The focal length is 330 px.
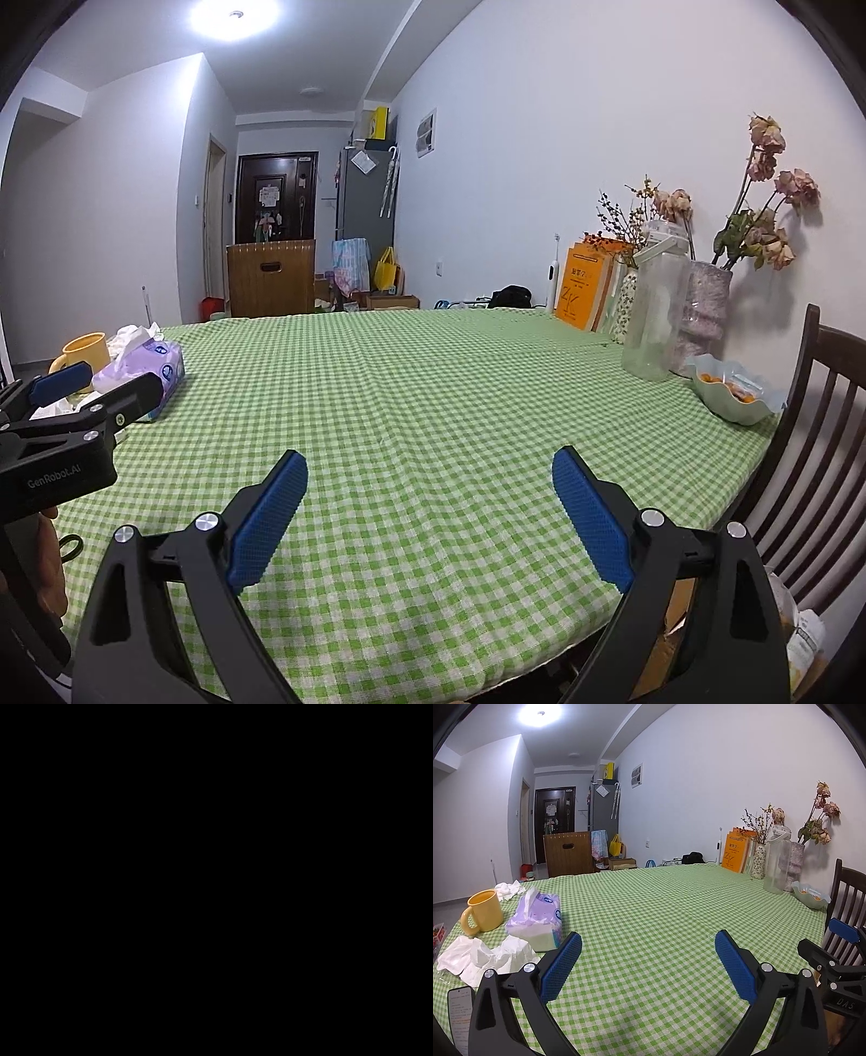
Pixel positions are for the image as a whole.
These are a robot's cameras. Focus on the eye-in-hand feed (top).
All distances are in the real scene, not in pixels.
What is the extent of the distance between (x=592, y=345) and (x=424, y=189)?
2036 millimetres

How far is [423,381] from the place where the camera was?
1.557ft

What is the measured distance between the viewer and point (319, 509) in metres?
0.237

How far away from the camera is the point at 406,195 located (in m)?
2.635

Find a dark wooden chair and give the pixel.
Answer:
[813, 433]

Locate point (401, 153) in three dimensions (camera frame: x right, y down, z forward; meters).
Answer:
(-0.277, -1.930, 2.701)

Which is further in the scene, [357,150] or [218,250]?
[218,250]

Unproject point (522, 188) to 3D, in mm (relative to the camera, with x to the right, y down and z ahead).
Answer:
(380, -714, 1225)

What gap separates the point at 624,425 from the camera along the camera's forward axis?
37.6cm

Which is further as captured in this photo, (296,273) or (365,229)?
(365,229)

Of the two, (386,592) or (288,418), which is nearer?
(386,592)

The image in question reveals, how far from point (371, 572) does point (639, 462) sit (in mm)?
297

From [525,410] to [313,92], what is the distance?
14.367 feet

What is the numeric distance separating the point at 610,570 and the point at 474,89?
6.777 ft

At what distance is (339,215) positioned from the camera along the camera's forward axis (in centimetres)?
294.8

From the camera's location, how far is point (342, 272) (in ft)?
9.062

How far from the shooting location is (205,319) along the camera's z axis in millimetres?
2744

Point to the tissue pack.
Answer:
(147,366)

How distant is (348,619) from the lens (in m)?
0.151
